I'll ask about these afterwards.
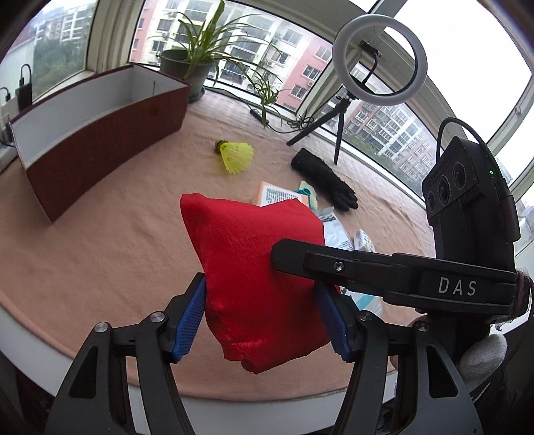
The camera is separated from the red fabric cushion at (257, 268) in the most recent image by 110 mm.
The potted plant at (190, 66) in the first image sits 290 mm from the camera.
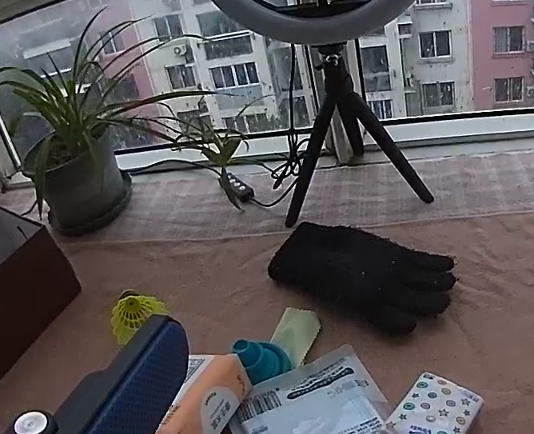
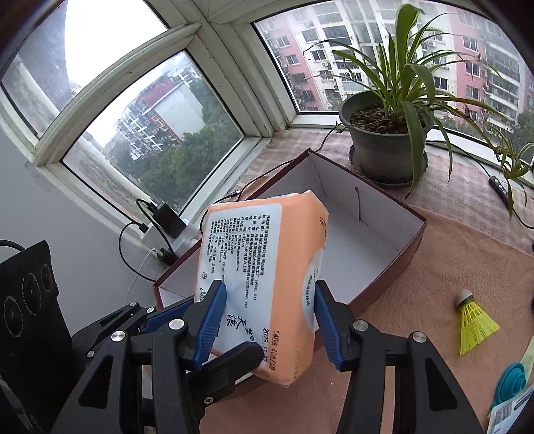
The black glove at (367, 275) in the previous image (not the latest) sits 453 mm from the camera.
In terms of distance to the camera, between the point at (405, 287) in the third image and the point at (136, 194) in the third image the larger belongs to the point at (136, 194) in the third image.
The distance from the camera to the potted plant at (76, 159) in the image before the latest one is 642 mm.
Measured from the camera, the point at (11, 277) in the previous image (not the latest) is 510 mm away.
